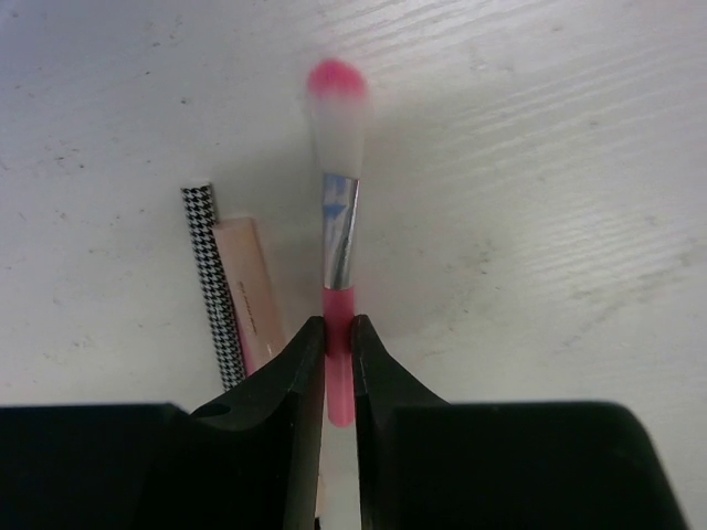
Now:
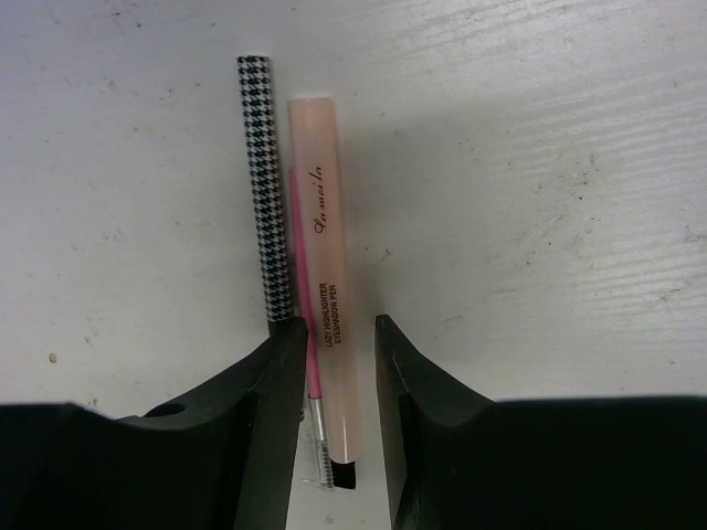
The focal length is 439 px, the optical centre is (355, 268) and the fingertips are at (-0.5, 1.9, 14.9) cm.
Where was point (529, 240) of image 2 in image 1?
[449, 310]
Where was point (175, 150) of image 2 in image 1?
[130, 266]
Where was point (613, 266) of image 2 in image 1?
[521, 324]
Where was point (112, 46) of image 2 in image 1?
[59, 184]
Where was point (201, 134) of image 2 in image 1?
[152, 250]
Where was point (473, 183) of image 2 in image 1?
[394, 270]
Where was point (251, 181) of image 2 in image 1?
[202, 288]
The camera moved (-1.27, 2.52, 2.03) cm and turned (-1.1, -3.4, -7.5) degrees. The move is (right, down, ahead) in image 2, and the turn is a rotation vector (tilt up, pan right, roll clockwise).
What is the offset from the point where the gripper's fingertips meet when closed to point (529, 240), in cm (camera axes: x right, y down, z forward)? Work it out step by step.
Match in image 1: (449, 310)
Lens distortion: small
With the camera's turn undone = (449, 310) rotated by (1.1, 3.4, 7.5) degrees = (470, 316)
Parallax in y = 316 - 240 = 76 px
Pixels from centre = 316 - 268 = 48 px
Depth = (focal length * move down - pixels from centre * move ahead) / parallax = (439 * 2.52 - 48 * 2.03) / 76 = (1106.28 - 97.44) / 76 = 1008.84 / 76 = 13.3 cm
Right of the camera = (x - centre x) * depth / focal length = (529 - 355) * 13.3 / 439 = 5.3 cm
Down from the camera = (y - centre y) * depth / focal length = (240 - 268) * 13.3 / 439 = -0.8 cm
Offset = (right, down, depth) - fingertips = (5.3, -0.8, 13.3) - (-0.5, 1.9, 14.9) = (5.8, -2.7, -1.6) cm
Between the fingers? no
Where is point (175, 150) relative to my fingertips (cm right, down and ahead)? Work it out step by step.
Match in image 1: (130, 266)
Lens distortion: small
With the camera's turn undone = (130, 266) rotated by (1.1, 3.4, 7.5) degrees = (164, 231)
Parallax in y = 231 - 150 = 81 px
Pixels from centre = 231 - 268 = -37 px
Depth = (focal length * move down - pixels from centre * move ahead) / parallax = (439 * 2.52 - (-37) * 2.03) / 81 = (1106.28 - (-75.11)) / 81 = 1181.39 / 81 = 14.6 cm
Right of the camera = (x - centre x) * depth / focal length = (175 - 355) * 14.6 / 439 = -6.0 cm
Down from the camera = (y - centre y) * depth / focal length = (150 - 268) * 14.6 / 439 = -3.9 cm
Offset = (right, down, depth) - fingertips = (-6.0, -3.9, 14.6) - (-0.5, 1.9, 14.9) = (-5.5, -5.8, -0.3) cm
Between the fingers? no
